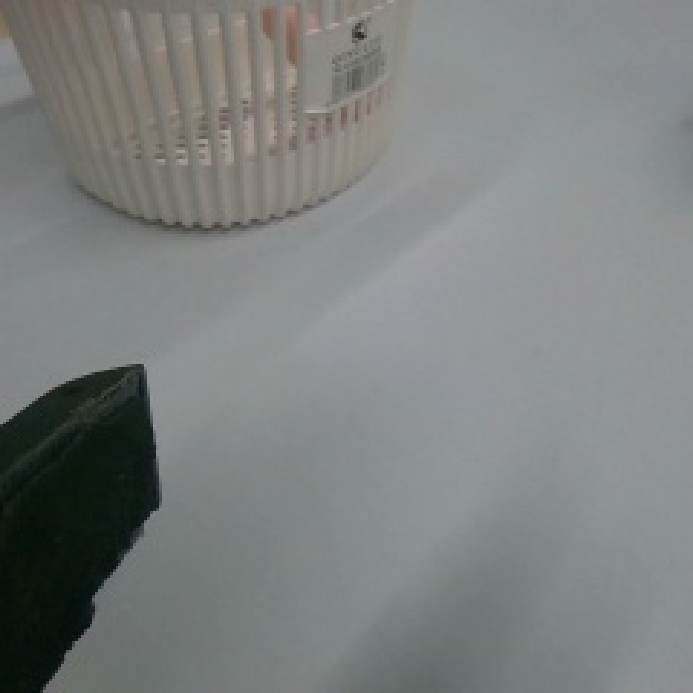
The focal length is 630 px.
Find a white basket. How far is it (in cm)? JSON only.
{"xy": [177, 88], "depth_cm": 19.9}
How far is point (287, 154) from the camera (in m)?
0.23
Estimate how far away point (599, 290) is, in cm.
24.7
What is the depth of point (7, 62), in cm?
32.2
